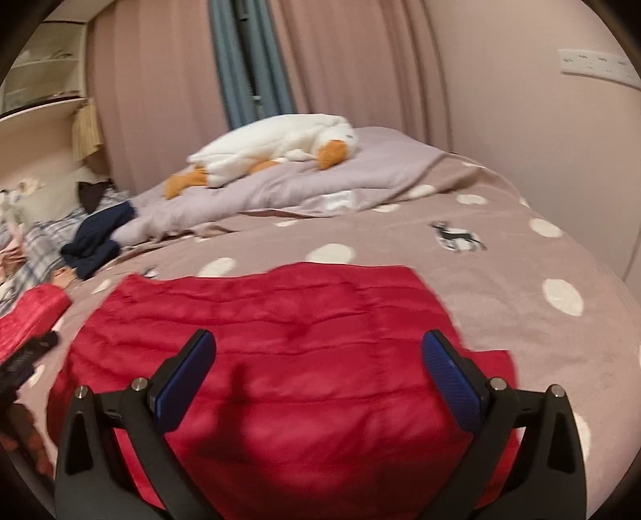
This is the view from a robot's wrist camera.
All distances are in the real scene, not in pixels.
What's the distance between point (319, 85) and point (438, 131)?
Roughly 719 millimetres in a straight line.
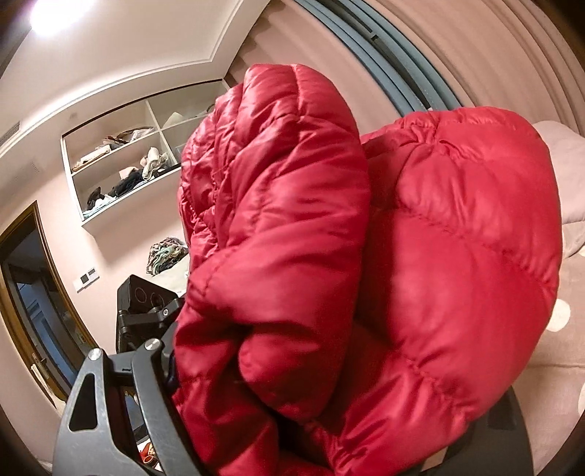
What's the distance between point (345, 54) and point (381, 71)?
Roughly 277 millimetres in a straight line.
